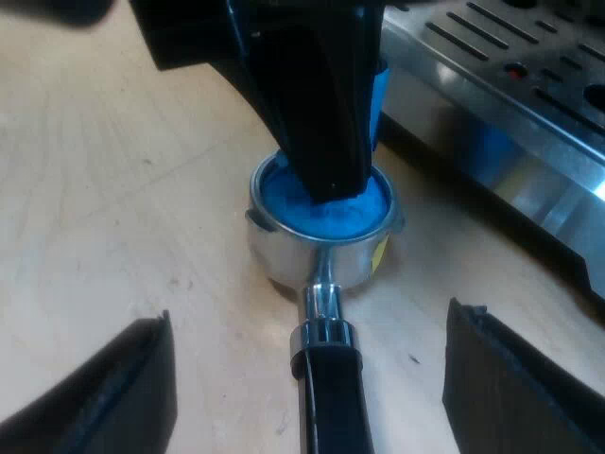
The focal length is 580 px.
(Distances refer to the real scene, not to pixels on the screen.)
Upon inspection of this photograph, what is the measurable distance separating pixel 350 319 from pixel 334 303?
0.025 metres

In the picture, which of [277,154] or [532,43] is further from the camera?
[532,43]

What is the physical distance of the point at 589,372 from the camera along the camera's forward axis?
23.6cm

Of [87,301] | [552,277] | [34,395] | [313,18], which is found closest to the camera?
[313,18]

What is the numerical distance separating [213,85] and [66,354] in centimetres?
17.3

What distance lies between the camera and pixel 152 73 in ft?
1.089

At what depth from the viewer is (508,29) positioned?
11.22 inches

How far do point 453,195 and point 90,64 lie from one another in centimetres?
21.6

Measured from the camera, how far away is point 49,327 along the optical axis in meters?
0.229

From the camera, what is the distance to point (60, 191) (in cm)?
27.3

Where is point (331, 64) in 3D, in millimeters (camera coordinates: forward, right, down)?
(157, 5, -47)

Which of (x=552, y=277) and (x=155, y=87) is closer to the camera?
(x=552, y=277)

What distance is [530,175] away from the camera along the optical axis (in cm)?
24.3

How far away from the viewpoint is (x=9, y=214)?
0.262 metres

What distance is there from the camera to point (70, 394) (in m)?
0.081

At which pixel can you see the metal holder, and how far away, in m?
(321,241), 0.212 m

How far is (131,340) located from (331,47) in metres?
0.093

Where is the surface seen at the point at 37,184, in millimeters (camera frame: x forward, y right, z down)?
(274, -129, -25)
